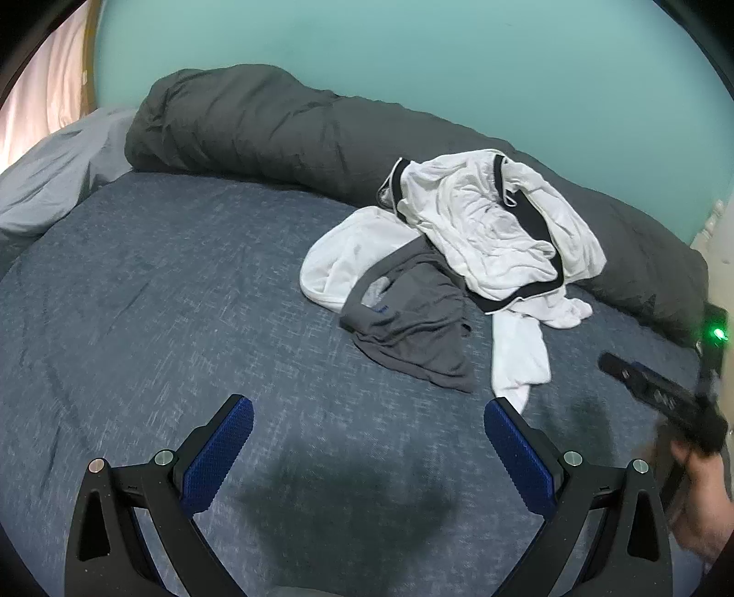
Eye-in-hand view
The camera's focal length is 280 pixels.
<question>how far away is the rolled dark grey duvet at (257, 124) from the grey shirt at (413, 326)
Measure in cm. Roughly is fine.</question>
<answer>Approximately 45cm.</answer>
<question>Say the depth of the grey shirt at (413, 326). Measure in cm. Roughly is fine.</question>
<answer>Approximately 32cm.</answer>
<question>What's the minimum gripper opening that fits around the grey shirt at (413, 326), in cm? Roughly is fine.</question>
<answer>Approximately 20cm.</answer>
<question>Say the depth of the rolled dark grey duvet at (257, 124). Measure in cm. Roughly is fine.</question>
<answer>Approximately 41cm.</answer>
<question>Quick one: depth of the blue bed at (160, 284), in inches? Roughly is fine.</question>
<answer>Approximately 12in.</answer>
